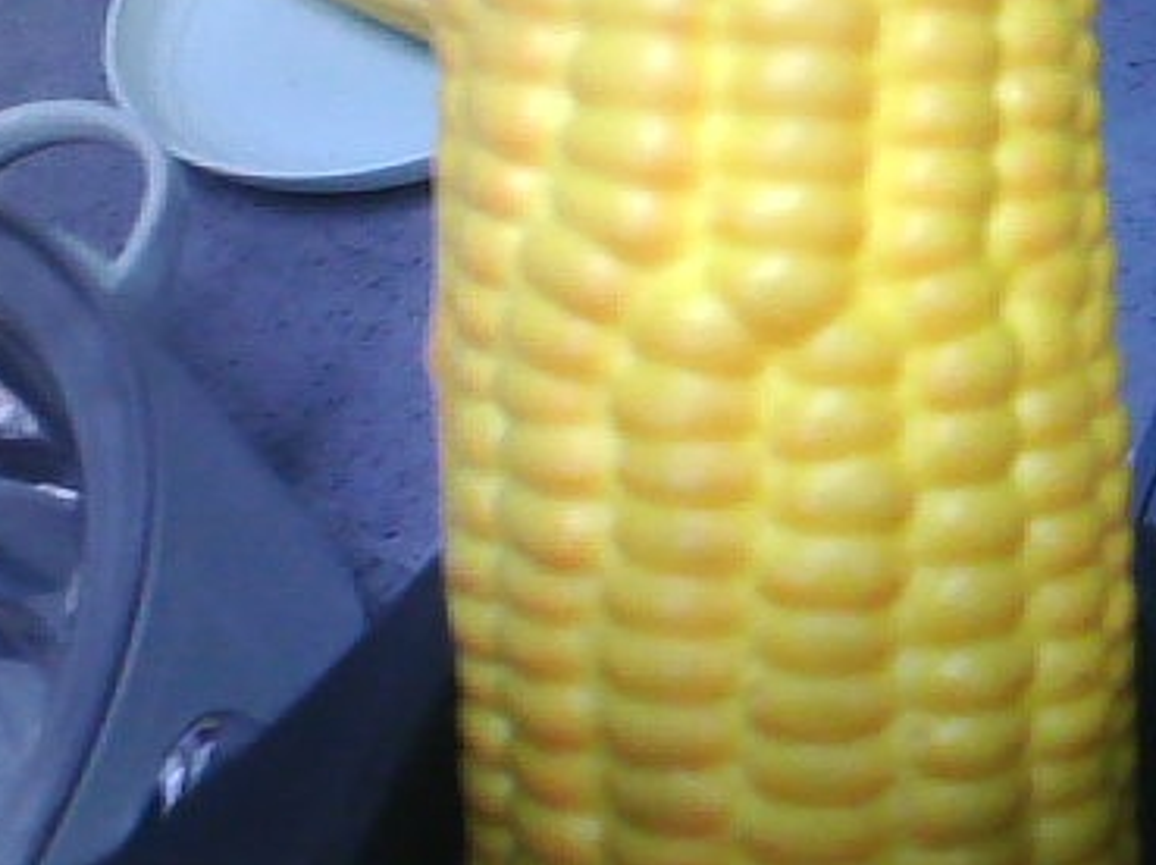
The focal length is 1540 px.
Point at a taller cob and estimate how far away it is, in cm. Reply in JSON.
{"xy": [784, 434], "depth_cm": 8.6}
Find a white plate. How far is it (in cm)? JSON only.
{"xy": [261, 83], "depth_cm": 52.3}
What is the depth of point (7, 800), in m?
0.235
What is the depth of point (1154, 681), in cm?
9.4
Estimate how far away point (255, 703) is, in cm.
27.7
